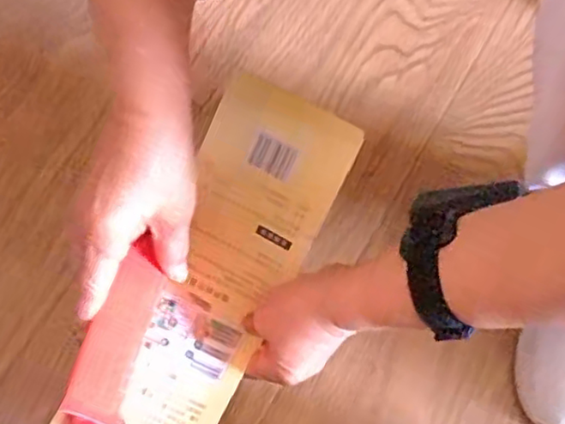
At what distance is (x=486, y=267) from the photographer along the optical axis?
0.33 meters

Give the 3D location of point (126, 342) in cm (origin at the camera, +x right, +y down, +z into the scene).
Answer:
(-9.9, 8.4, 40.3)

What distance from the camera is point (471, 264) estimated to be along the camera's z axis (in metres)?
0.34

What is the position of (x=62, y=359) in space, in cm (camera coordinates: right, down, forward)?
(-17.9, 12.1, 51.3)

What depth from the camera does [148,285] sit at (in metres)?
0.42

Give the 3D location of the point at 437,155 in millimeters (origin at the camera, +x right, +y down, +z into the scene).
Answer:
(144, -50, 591)

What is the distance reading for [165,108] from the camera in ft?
1.21

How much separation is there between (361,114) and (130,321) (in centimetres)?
31.4

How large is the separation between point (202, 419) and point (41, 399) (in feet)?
0.47

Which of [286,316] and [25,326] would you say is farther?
[25,326]

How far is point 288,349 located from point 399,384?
0.12 m

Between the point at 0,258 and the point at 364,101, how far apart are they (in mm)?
359

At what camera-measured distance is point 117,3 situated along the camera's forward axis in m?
0.35

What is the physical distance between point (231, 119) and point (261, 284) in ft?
0.41

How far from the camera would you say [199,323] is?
487 millimetres

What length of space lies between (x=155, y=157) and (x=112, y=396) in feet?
0.49

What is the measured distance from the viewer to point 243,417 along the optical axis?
0.50m

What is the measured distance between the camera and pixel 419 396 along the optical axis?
0.49m

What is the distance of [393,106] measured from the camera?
2.024 ft

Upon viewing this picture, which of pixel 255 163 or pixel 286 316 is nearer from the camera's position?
pixel 286 316
